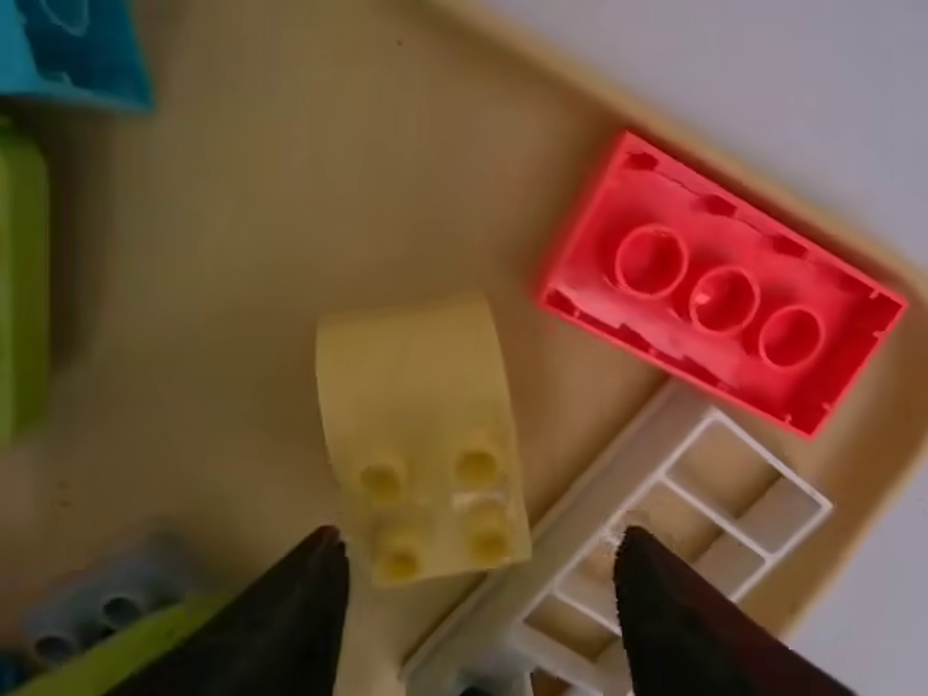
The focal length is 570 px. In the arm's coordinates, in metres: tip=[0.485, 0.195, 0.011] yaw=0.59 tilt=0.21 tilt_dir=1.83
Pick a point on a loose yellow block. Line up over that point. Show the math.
Loose yellow block: pixel (416, 435)
Going straight down, the gripper lands at: (475, 531)
Error right in the image ≈ -0.010 m
Error up in the image ≈ 0.019 m
Image right, in the arm's axes = (cos(yaw), sin(yaw)) = (cos(0.59), sin(0.59)) = (0.831, 0.556)
Image up, in the arm's axes = (-sin(yaw), cos(yaw)) = (-0.556, 0.831)
Move = error right * image right + error up * image up = -0.010 * (0.831, 0.556) + 0.019 * (-0.556, 0.831) = (-0.019, 0.010) m
Goal = tip + move = (0.485, 0.195) + (-0.019, 0.010) = (0.466, 0.205) m
Distance to move = sqrt((-0.019)^2 + 0.010^2) = 0.021 m
Lined up to begin with (within 0.02 m)? 0.021 >= 0.02, so no
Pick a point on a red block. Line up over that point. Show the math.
Red block: pixel (719, 284)
Going straight down, the gripper lands at: (475, 531)
Error right in the image ≈ 0.046 m
Error up in the image ≈ 0.044 m
Image right, in the arm's axes = (cos(yaw), sin(yaw)) = (cos(0.59), sin(0.59)) = (0.831, 0.556)
Image up, in the arm's axes = (-sin(yaw), cos(yaw)) = (-0.556, 0.831)
Move = error right * image right + error up * image up = 0.046 * (0.831, 0.556) + 0.044 * (-0.556, 0.831) = (0.014, 0.062) m
Goal = tip + move = (0.485, 0.195) + (0.014, 0.062) = (0.499, 0.257) m
Distance to move = sqrt(0.014^2 + 0.062^2) = 0.064 m
Lined up to begin with (within 0.02 m)? 0.064 >= 0.02, so no
